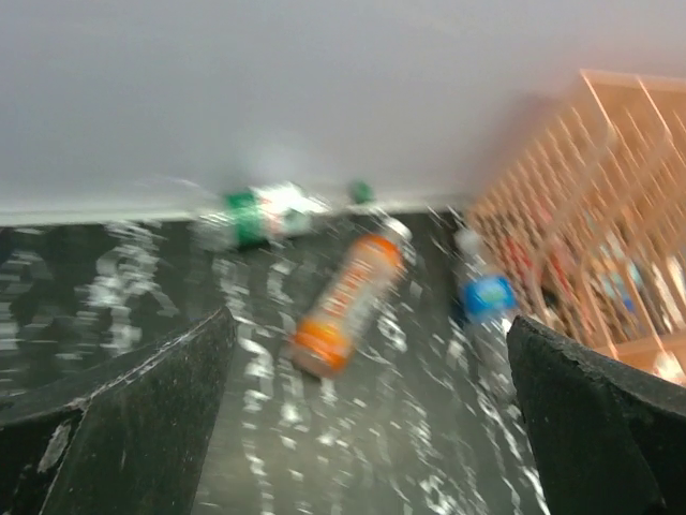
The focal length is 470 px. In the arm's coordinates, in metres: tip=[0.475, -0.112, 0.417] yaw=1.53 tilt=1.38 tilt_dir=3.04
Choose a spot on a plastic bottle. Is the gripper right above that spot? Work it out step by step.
Plastic bottle: pixel (333, 324)
Going straight down, the gripper lands at: (251, 453)
Offset right in the image: about 0.067 m
Offset up in the image: about 0.129 m
Image right, in the arm's axes = (cos(yaw), sin(yaw)) = (cos(1.53), sin(1.53)) = (0.041, 0.999)
Image up, in the arm's axes = (-sin(yaw), cos(yaw)) = (-0.999, 0.041)
Move = offset right * image right + offset up * image up = 0.067 * (0.041, 0.999) + 0.129 * (-0.999, 0.041) = (-0.126, 0.072) m
Goal = tip + move = (0.475, -0.112) + (-0.126, 0.072) = (0.349, -0.040) m
Length of the move = sqrt((-0.126)^2 + 0.072^2) = 0.145 m
Lined up (within 0.02 m)? 0.145 >= 0.02, so no
